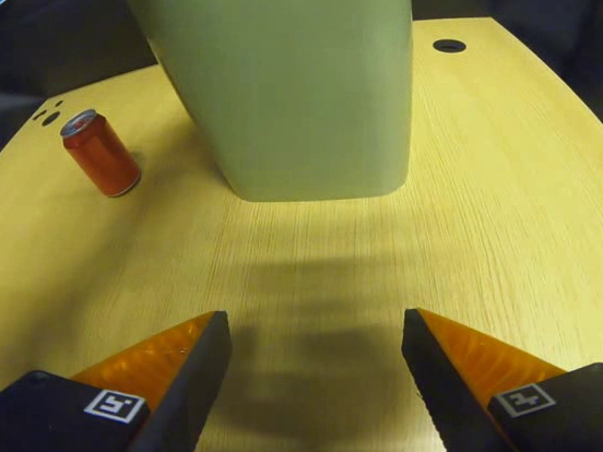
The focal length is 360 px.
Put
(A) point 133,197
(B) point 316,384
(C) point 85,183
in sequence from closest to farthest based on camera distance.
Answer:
(B) point 316,384, (A) point 133,197, (C) point 85,183

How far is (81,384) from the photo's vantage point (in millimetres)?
79

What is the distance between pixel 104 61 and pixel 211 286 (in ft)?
2.17

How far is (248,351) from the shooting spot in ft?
0.84

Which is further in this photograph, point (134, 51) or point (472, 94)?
point (134, 51)

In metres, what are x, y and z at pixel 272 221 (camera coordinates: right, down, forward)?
(-0.027, -0.005, 0.325)

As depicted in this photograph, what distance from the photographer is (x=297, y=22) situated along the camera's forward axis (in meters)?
0.18

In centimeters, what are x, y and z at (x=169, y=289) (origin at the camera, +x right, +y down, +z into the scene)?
(-12.0, 7.0, 30.6)

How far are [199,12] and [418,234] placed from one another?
24.8 centimetres

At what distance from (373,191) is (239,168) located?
12.0 cm

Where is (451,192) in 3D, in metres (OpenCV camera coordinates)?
(0.133, -0.030, 0.292)

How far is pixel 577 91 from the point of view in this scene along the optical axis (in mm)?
526

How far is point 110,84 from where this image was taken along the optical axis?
2.150 ft

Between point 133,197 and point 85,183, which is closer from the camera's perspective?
point 133,197

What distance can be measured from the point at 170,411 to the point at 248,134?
0.763 feet

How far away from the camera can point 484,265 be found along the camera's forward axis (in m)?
0.24

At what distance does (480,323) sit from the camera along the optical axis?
22.2 centimetres

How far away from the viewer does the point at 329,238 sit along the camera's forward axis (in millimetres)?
299

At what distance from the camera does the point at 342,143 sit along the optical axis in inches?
10.33

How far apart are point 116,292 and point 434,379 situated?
0.31 m

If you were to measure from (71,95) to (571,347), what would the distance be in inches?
40.76

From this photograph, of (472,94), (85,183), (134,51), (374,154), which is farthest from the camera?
(134,51)

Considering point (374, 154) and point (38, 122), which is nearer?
point (374, 154)
